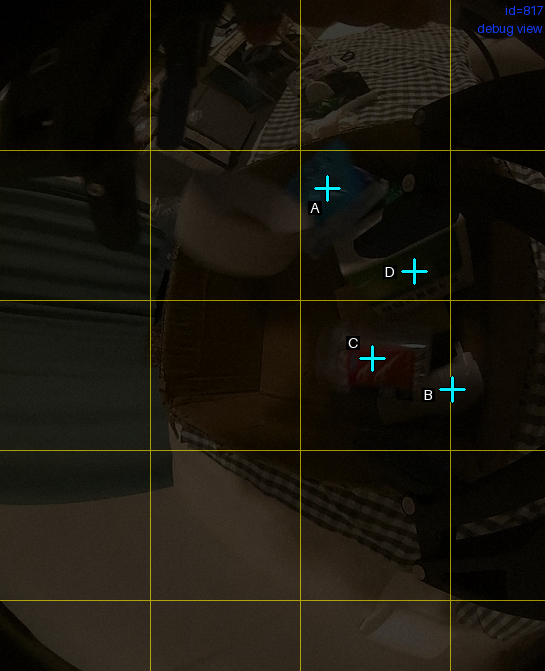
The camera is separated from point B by 16.2 centimetres.
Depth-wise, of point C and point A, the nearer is point A.
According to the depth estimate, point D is 14.5 centimetres from the camera.
